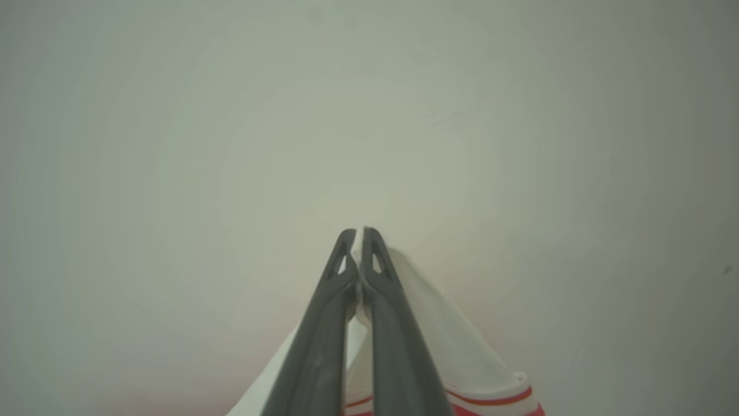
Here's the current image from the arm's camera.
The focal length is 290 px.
[INFO] distance from camera to the spot at pixel (246, 299): 10.7 inches
[INFO] true distance the spot at pixel (121, 209) to the spot at pixel (286, 325): 7.7 inches
[INFO] the spot at pixel (499, 246) camera depth: 10.4 inches
[INFO] the spot at pixel (194, 274) depth value: 10.9 inches
[INFO] real distance the spot at pixel (109, 114) to the spot at pixel (194, 274): 6.5 inches
[INFO] the spot at pixel (81, 290) to the spot at pixel (246, 299) straight line: 7.1 inches
[INFO] the spot at pixel (81, 290) distance from lens: 11.0 inches
